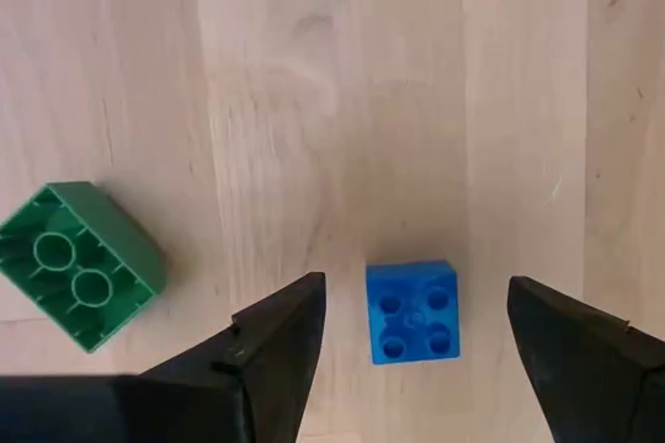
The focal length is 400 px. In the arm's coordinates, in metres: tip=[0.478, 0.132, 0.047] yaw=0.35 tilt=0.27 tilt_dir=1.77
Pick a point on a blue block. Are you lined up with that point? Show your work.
Blue block: pixel (413, 289)
Going straight down, the gripper lands at: (416, 278)
Gap right in the image ≈ -0.001 m
Gap up in the image ≈ -0.003 m
Image right, in the arm's axes = (cos(yaw), sin(yaw)) = (cos(0.35), sin(0.35)) = (0.939, 0.343)
Image up, in the arm's axes = (-sin(yaw), cos(yaw)) = (-0.343, 0.939)
Move = gap right × image right + gap up × image up = -0.001 × (0.939, 0.343) + (-0.003) × (-0.343, 0.939) = (0.000, -0.003) m
New position = tip + move = (0.478, 0.132) + (0.000, -0.003) = (0.478, 0.129) m
Distance to move = √(0.000² + (-0.003)²) = 0.003 m
Lined up (within 0.02 m)? 0.003 < 0.02, so yes
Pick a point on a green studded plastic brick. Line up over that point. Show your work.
Green studded plastic brick: pixel (73, 252)
Going straight down, the gripper lands at: (416, 278)
Gap right in the image ≈ -0.110 m
Gap up in the image ≈ 0.009 m
Image right, in the arm's axes = (cos(yaw), sin(yaw)) = (cos(0.35), sin(0.35)) = (0.939, 0.343)
Image up, in the arm's axes = (-sin(yaw), cos(yaw)) = (-0.343, 0.939)
Move = gap right × image right + gap up × image up = -0.110 × (0.939, 0.343) + 0.009 × (-0.343, 0.939) = (-0.106, -0.029) m
New position = tip + move = (0.478, 0.132) + (-0.106, -0.029) = (0.372, 0.103) m
Distance to move = √((-0.106)² + (-0.029)²) = 0.110 m
Already lined up (within 0.02 m)? 0.110 ≥ 0.02, so no
